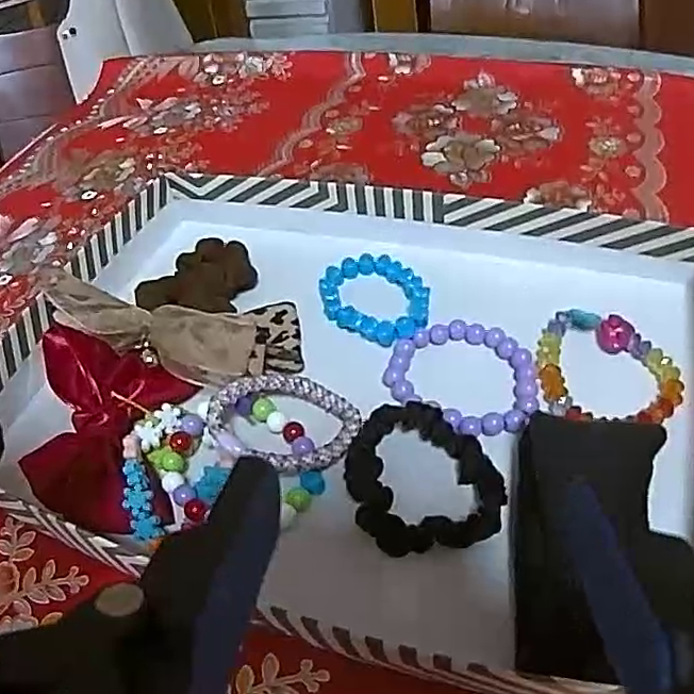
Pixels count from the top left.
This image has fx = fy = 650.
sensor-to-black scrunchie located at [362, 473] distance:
24.6 cm
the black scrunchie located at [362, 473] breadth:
5.7 cm
